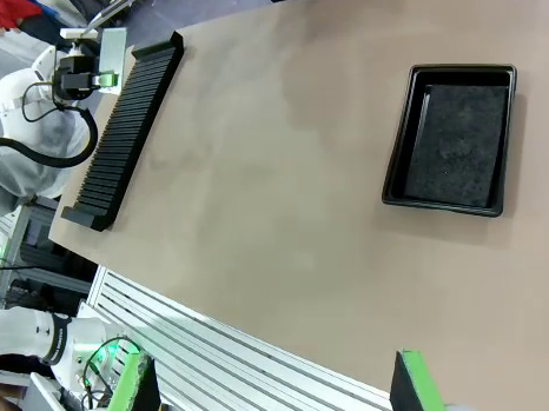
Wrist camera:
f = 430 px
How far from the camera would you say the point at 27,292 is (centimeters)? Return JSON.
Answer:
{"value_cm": 203.8}
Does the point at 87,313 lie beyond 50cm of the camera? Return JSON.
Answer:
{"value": true}
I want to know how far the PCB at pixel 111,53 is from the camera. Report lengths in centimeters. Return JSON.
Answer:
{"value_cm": 74.8}
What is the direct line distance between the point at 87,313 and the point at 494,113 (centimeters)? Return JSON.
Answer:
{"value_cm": 105.0}
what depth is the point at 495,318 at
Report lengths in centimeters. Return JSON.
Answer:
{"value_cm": 37.9}
